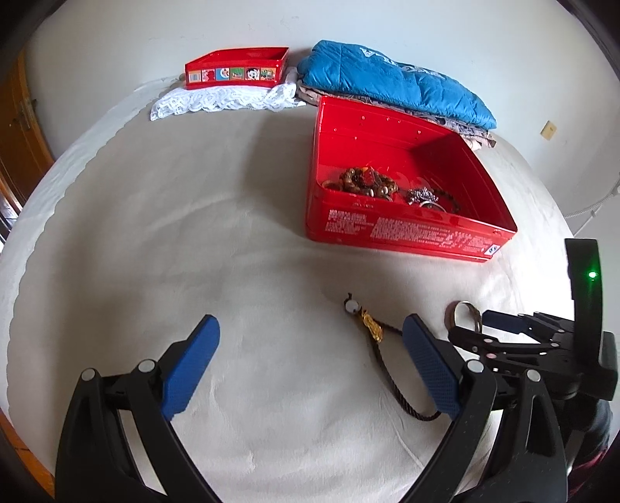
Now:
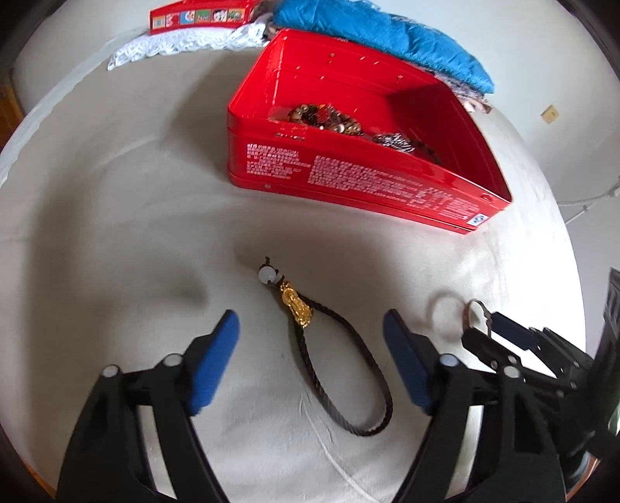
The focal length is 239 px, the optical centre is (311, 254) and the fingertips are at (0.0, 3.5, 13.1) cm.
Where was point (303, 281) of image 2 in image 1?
[374, 309]
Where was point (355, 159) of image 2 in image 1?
[405, 218]
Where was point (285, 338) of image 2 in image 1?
[365, 352]
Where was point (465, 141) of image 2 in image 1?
[476, 183]
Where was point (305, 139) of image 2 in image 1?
[373, 207]
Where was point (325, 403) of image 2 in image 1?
[398, 396]
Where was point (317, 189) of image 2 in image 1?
[376, 241]
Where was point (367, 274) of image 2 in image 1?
[417, 301]
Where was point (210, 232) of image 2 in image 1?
[300, 277]
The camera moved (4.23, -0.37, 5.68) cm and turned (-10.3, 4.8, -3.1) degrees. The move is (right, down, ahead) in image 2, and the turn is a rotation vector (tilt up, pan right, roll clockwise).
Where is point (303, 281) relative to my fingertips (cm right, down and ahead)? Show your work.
Match in image 1: (374, 309)
Lens distortion: too large to triangulate
Estimated depth: about 15.7 cm
Right of the camera = (x - centre x) * depth / focal length = (303 - 311) * 15.7 / 239 = -0.5 cm
Down from the camera = (y - centre y) * depth / focal length = (281 - 254) * 15.7 / 239 = 1.8 cm
From the fingertips = (right, down, depth) - fingertips = (-0.5, 1.8, 15.7) - (0.0, 3.5, 13.1) = (-0.5, -1.7, 2.6) cm
Between the fingers? no
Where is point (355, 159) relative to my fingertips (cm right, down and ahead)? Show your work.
Match in image 1: (405, 218)
Lens distortion: too large to triangulate
Estimated depth: about 13.9 cm
Right of the camera: about 2.8 cm
Down from the camera: about -5.9 cm
From the fingertips = (right, down, depth) - fingertips = (2.8, -5.9, 13.9) - (0.0, 3.5, 13.1) = (2.8, -9.4, 0.8) cm
Between the fingers? no
